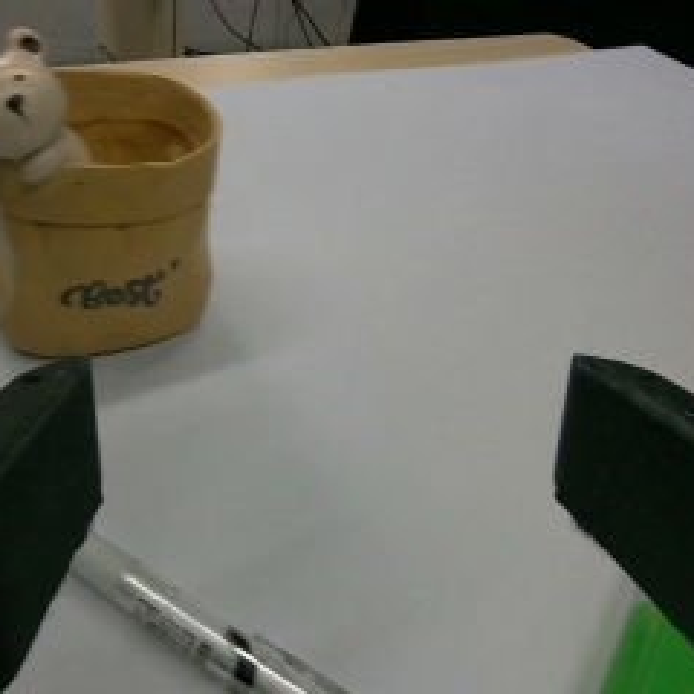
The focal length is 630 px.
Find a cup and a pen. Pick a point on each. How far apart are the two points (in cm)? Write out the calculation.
Cup: at (96, 218), depth ≈ 18.6 cm
Pen: at (203, 637), depth ≈ 15.5 cm
Gap across the image ≈ 11.6 cm
Depth gap = 18.6 - 15.5 = 3.1 cm
Total distance = √(gap across the image² + depth gap²) = √(11.6² + 3.1²) = 12.0 cm
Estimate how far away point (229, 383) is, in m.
0.225
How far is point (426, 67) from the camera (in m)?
0.490
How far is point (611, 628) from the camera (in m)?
0.179
